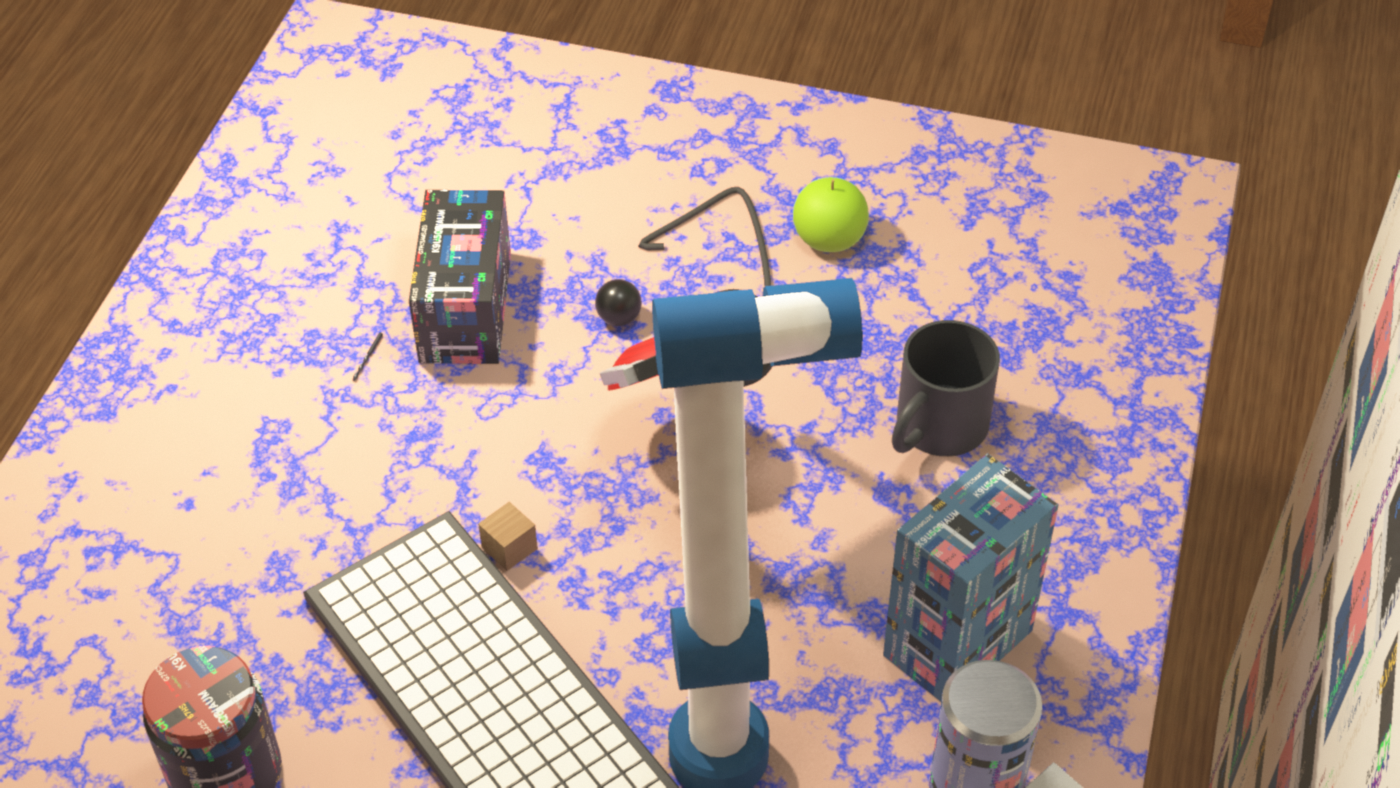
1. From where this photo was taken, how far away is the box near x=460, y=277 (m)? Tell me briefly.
It's roughly 1.69 m from the lens.
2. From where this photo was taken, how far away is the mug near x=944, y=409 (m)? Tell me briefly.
It's roughly 1.62 m from the lens.
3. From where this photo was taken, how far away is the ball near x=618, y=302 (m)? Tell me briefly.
It's roughly 1.73 m from the lens.
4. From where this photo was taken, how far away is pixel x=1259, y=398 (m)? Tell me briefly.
It's roughly 2.79 m from the lens.
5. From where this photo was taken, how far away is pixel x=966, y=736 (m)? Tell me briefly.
It's roughly 1.36 m from the lens.
